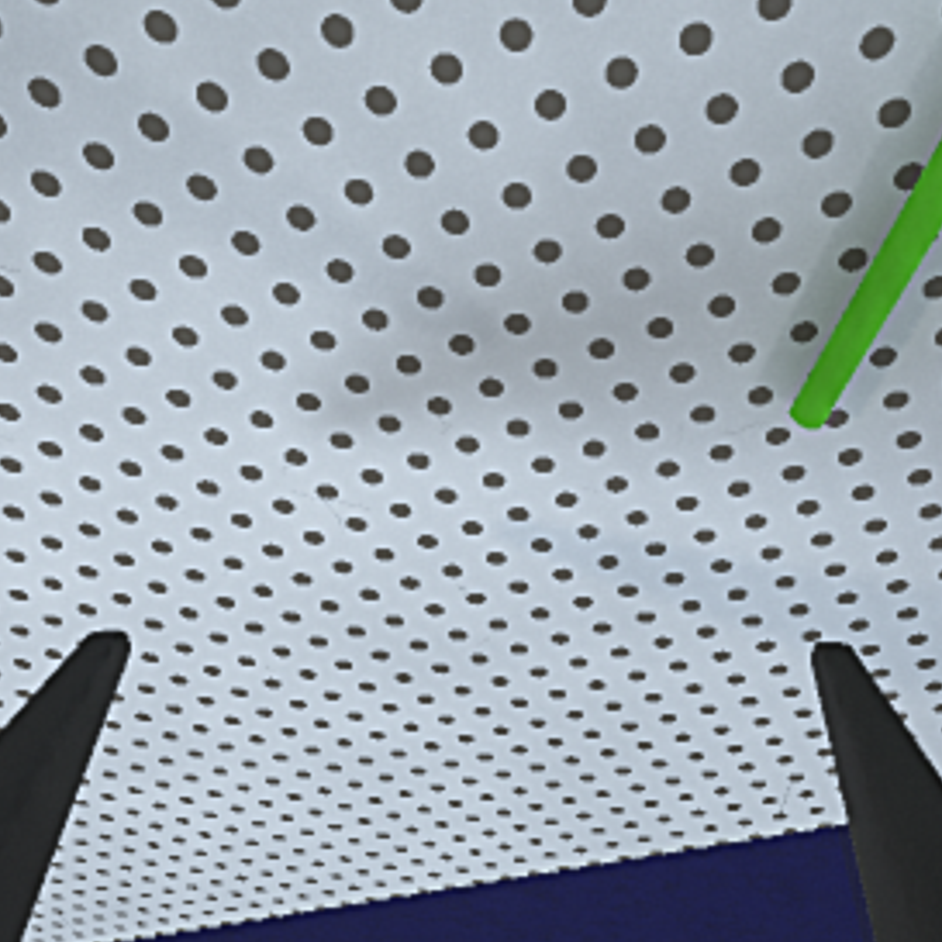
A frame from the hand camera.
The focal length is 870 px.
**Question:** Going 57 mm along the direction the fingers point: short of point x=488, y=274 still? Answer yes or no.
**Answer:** No

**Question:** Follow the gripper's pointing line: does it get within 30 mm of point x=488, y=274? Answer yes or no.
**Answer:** No

